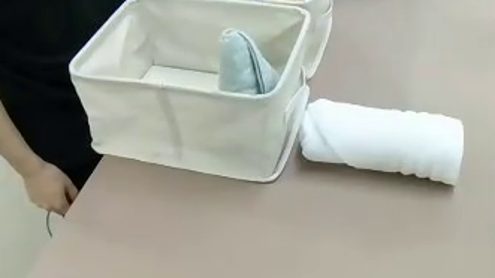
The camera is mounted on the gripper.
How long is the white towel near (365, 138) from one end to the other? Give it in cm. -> 20.4
